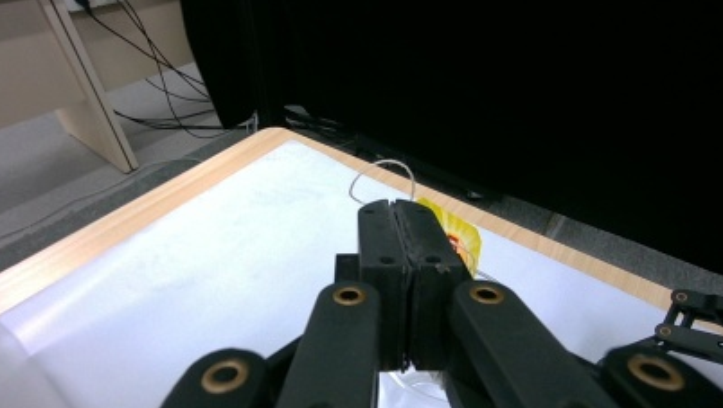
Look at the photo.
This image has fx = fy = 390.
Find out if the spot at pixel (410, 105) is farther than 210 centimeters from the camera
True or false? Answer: False.
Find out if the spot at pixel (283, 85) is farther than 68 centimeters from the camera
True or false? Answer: True.
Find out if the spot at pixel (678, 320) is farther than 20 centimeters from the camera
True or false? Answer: True.
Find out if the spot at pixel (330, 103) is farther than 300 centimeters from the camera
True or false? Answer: False.
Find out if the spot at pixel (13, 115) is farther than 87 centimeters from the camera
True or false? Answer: True.
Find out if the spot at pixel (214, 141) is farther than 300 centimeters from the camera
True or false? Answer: False.
